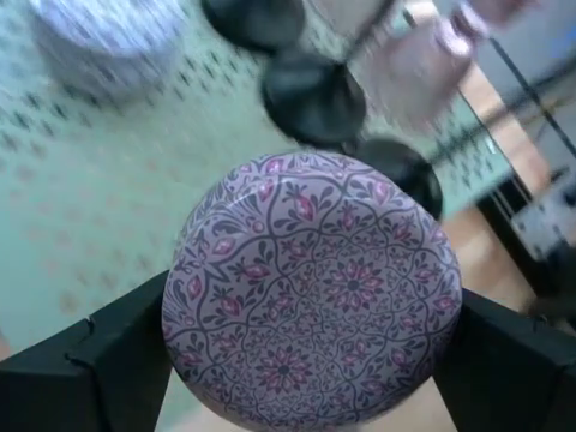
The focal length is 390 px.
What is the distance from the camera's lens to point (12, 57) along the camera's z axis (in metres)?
0.170

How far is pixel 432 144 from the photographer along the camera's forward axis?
270 mm

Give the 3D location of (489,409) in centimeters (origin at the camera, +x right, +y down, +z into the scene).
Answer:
(3.8, 3.7, 7.6)

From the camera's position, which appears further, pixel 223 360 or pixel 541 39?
pixel 541 39

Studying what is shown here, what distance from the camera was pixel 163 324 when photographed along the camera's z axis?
7.9 centimetres

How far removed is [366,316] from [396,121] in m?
0.204

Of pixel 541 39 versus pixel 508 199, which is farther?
pixel 541 39

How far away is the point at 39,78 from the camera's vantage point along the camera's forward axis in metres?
0.172

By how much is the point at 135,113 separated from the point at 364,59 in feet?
0.522

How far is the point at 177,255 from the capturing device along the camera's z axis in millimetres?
79

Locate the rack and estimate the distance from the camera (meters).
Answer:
(18, 205), 0.150 meters

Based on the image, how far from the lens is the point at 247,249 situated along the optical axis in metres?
0.075

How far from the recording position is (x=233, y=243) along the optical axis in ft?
0.244

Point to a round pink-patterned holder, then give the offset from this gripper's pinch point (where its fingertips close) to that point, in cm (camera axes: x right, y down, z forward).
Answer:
[313, 288], offset (0.2, -0.5, -3.1)

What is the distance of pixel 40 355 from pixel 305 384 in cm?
5.2

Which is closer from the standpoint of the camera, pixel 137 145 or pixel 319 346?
pixel 319 346

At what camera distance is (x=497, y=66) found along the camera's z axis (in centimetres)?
234.5

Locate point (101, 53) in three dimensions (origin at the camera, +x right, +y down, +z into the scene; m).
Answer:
(-0.073, -0.063, 0.146)

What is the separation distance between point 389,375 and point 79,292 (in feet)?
0.404
